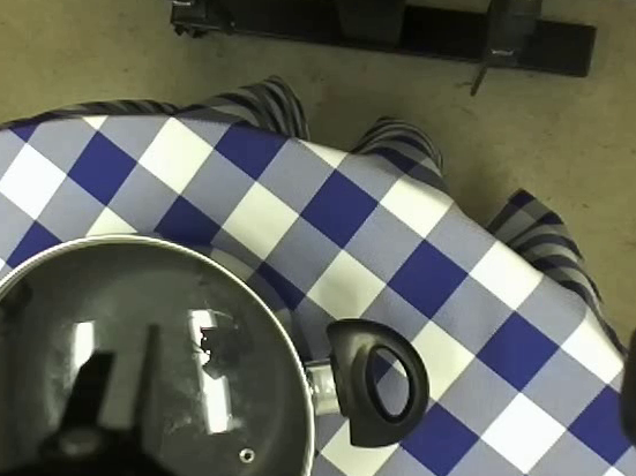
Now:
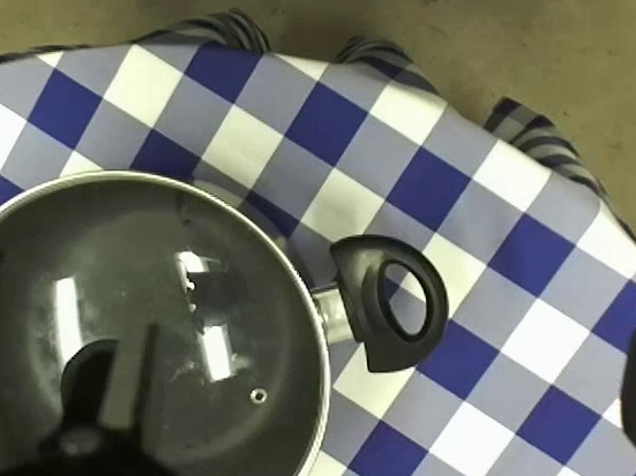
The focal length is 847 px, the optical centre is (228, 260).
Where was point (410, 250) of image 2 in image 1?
[399, 339]
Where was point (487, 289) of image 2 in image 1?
[473, 379]
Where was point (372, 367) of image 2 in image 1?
[354, 441]
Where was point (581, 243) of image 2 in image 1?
[565, 346]
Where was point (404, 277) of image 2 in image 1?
[392, 361]
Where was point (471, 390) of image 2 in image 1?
[450, 470]
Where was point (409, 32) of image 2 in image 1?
[440, 112]
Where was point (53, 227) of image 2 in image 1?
[79, 278]
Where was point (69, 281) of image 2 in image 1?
[87, 330]
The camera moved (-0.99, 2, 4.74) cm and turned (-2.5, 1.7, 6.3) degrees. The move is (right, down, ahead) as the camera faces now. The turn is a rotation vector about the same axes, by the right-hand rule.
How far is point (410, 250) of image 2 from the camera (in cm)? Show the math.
Same point in image 1: (399, 339)
Lens distortion: small
Without the rotation = (399, 339) rotated by (2.5, -1.7, -6.3) degrees = (378, 284)
Parallax in y = 284 - 250 = 34 px
Pixels from centre = 284 - 260 = 24 px
Depth = (focal length * move down - pixels from centre * move ahead) / parallax = (847 * 2 - 24 * 4.74) / 34 = (1694 - 113.76) / 34 = 1580.24 / 34 = 46.5 cm
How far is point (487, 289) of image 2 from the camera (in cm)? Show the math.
Same point in image 1: (473, 379)
Lens distortion: small
Without the rotation = (473, 379) rotated by (2.5, -1.7, -6.3) degrees = (454, 315)
Parallax in x = 454 - 487 = -33 px
Pixels from centre = 454 - 228 = 226 px
Depth = (focal length * move right - pixels from centre * move ahead) / parallax = (847 * (-0.99) - 226 * 4.74) / (-33) = (-838.53 - 1071.24) / (-33) = -1909.77 / (-33) = 57.9 cm
